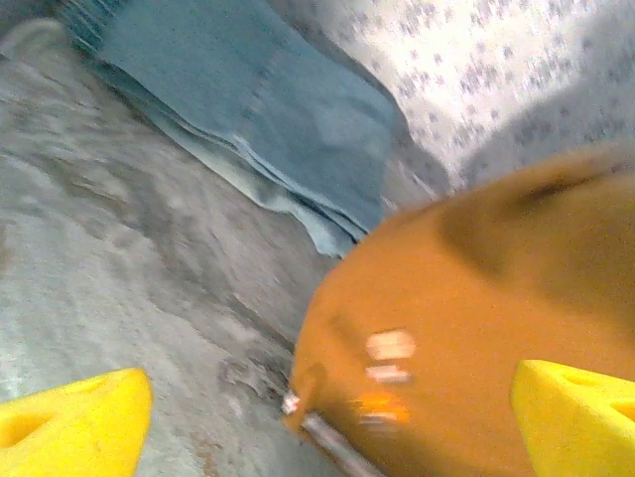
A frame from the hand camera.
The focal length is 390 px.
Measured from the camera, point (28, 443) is 0.060 m away.
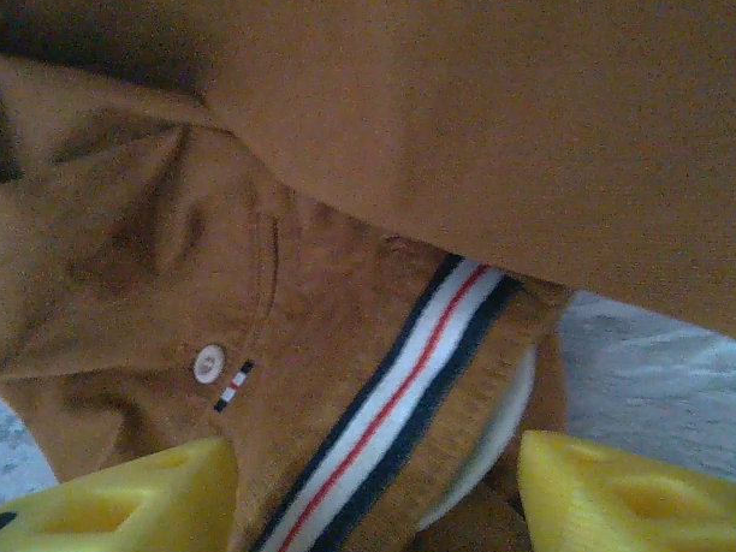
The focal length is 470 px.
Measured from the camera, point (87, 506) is 0.069 m away.
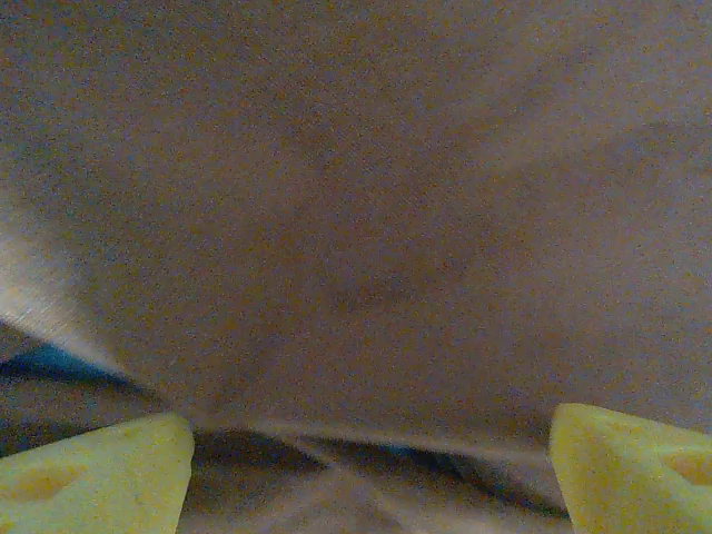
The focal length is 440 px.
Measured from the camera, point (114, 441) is 0.076 m away.
